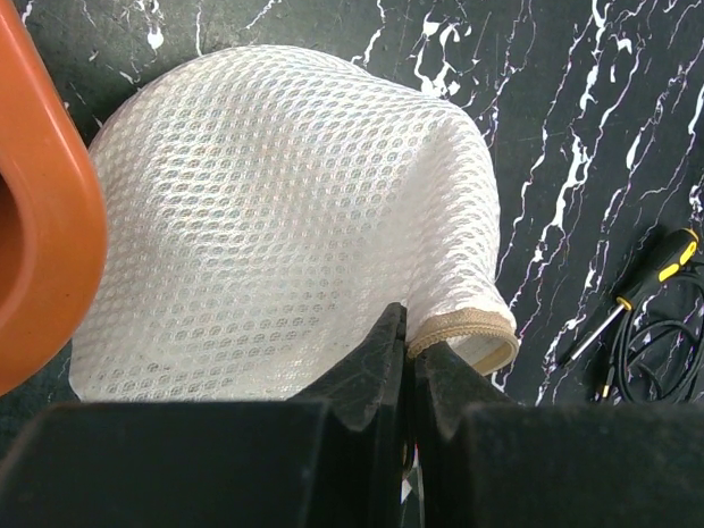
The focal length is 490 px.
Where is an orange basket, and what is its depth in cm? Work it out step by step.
Pixel: (22, 153)
Opposite edges: (24, 27), (24, 380)
Size in the image = 380 − 27 = 353 px
Physical size ≈ 8.2 cm
Depth = focal length × physical size ÷ size in the image = 490 × 8.2 ÷ 353 = 11.4 cm
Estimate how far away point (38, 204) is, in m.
0.109
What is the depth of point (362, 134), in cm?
17.0
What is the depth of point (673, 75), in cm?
36.2
